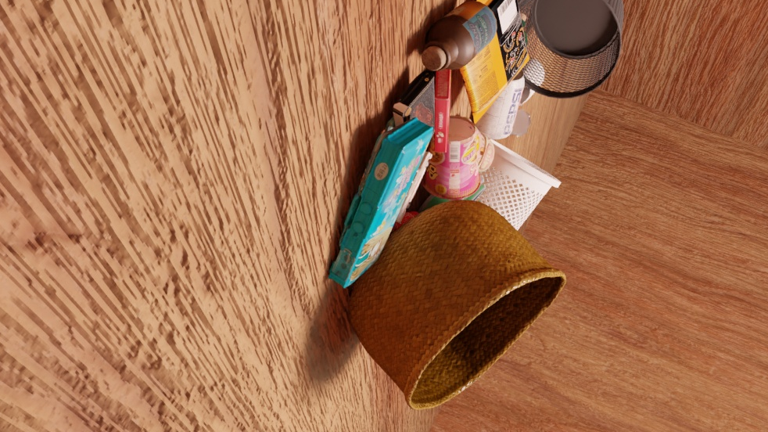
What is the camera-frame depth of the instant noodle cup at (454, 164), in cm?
115.1
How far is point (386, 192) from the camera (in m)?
0.892
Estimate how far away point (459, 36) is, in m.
0.910
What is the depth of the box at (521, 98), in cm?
150.5
